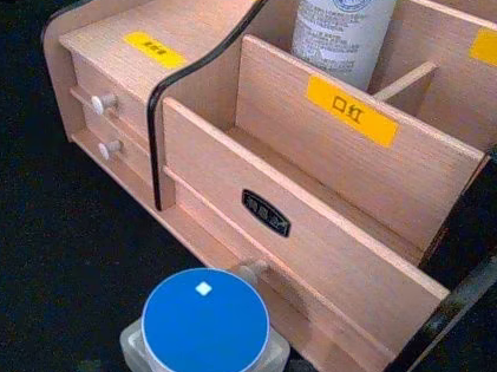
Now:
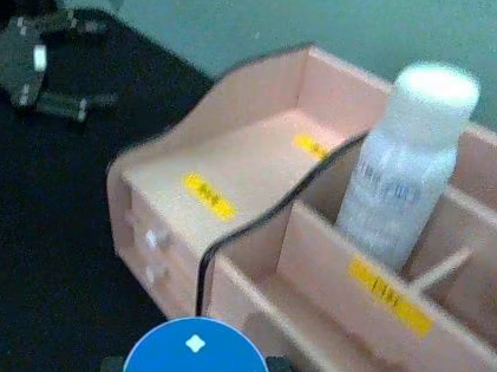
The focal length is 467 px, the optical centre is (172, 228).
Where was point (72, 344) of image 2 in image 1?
[30, 229]
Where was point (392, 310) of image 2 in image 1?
[356, 126]
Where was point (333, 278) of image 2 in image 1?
[293, 110]
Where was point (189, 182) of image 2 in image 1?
[133, 39]
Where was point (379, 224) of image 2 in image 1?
[335, 34]
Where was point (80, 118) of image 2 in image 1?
out of view
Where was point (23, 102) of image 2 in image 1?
out of view
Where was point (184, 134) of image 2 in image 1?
out of view
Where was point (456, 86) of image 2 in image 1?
out of view
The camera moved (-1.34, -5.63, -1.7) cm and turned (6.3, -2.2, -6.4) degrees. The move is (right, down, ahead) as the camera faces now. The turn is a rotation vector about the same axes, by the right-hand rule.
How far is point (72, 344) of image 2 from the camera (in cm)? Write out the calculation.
Same point in image 1: (30, 229)
Lens distortion: small
With the camera's turn undone = (30, 229) rotated by (-6.3, 2.2, 6.4) degrees = (47, 265)
Disparity in y = 265 - 344 = -79 px
Pixels from centre = 265 - 228 = 37 px
Depth = (focal length × move down - pixels from centre × move ahead) / disparity = (467 × (-5.63) - 37 × (-1.7)) / (-79) = (-2629.21 - (-62.9)) / (-79) = -2566.31 / (-79) = 32.5 cm
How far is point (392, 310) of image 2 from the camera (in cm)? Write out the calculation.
Same point in image 1: (356, 126)
Lens distortion: small
With the camera's turn undone = (356, 126) rotated by (-6.3, 2.2, 6.4) degrees = (381, 199)
Disparity in y = 199 - 310 = -111 px
Pixels from centre = 199 - 228 = -29 px
Depth = (focal length × move down - pixels from centre × move ahead) / disparity = (467 × (-5.63) - (-29) × (-1.7)) / (-111) = (-2629.21 - 49.3) / (-111) = -2678.51 / (-111) = 24.1 cm
